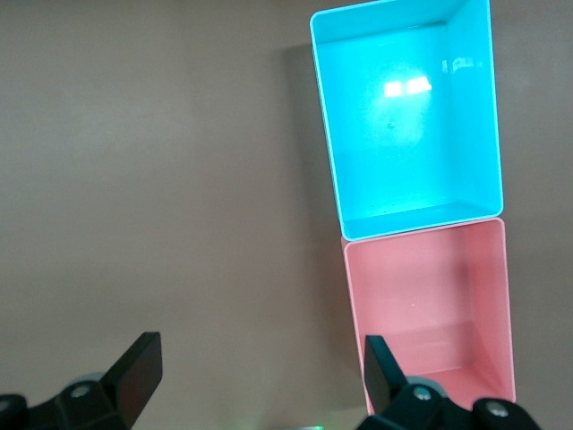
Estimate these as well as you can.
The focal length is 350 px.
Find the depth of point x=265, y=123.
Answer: Somewhere near 58.1 cm.
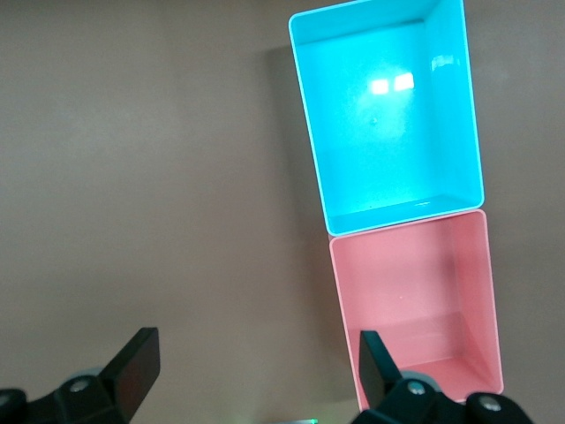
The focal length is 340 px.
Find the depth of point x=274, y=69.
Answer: Somewhere near 57.3 cm.
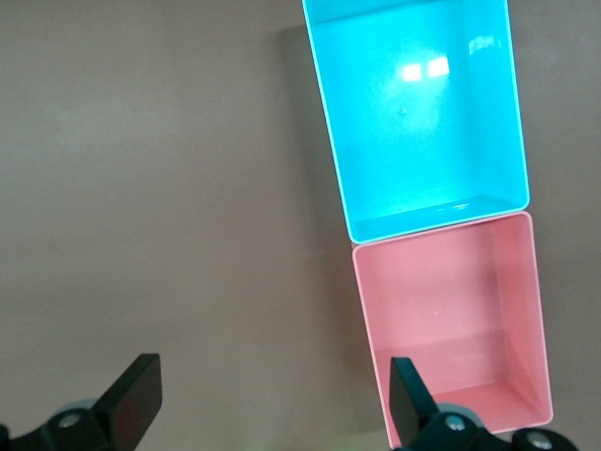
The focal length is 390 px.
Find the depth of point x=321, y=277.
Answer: Somewhere near 62.8 cm.
